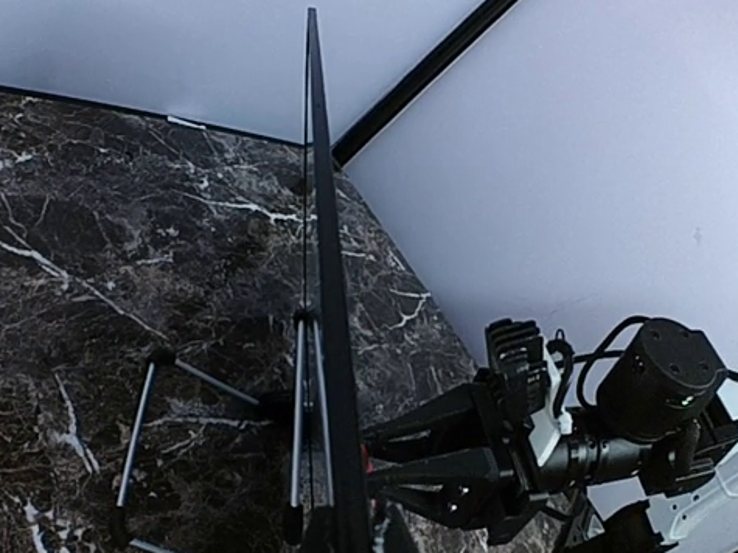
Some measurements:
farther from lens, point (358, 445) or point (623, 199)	point (623, 199)
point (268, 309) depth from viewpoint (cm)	52.0
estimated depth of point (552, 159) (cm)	81.1
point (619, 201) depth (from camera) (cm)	76.3
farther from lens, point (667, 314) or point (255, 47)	point (667, 314)
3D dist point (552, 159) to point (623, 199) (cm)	13.3
